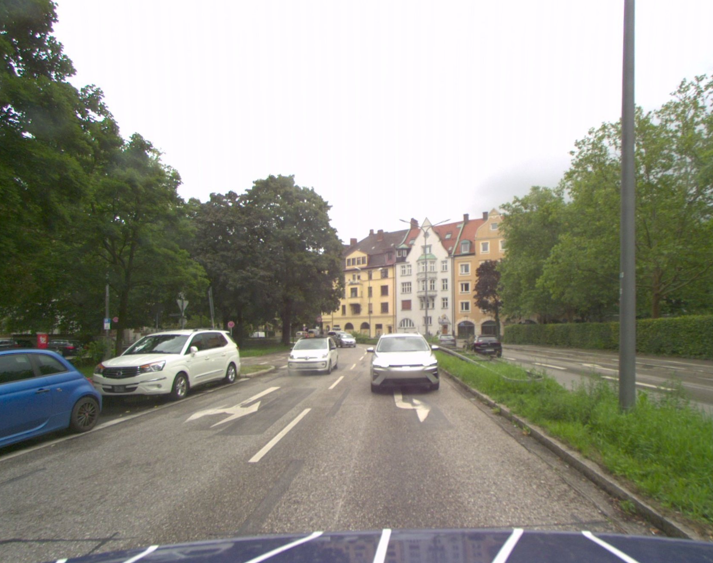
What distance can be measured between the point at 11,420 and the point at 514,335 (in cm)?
3907

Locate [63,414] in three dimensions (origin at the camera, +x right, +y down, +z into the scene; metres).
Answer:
(-4.60, 2.12, 6.33)

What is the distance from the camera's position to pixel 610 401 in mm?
5040

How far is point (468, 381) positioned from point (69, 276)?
14265mm

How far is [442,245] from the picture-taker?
75.4 m

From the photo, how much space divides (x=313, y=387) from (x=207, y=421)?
468 centimetres

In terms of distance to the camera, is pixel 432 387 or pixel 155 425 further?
pixel 432 387

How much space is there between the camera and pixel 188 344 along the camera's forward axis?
1076 centimetres

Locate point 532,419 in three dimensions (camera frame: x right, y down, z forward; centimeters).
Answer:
(269, 209, 551)

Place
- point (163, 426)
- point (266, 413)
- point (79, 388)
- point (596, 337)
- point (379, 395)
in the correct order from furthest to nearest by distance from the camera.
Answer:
point (596, 337), point (379, 395), point (266, 413), point (163, 426), point (79, 388)

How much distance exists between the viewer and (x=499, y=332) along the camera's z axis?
60.8m

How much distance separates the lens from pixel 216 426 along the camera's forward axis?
23.8ft

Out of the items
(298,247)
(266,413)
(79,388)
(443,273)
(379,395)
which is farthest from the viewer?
(443,273)

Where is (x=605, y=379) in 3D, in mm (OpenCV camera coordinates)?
(8162, 3178, 11785)

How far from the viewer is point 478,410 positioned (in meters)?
7.58

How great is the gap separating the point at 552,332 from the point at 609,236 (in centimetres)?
882

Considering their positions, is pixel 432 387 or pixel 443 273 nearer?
pixel 432 387

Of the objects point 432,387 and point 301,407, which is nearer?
point 301,407

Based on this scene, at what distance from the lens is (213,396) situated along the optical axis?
10.9 metres

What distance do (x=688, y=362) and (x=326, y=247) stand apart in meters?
28.7

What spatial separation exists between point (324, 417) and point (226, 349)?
20.8ft

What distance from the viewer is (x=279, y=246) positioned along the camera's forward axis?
110ft

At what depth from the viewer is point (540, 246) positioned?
36980 millimetres
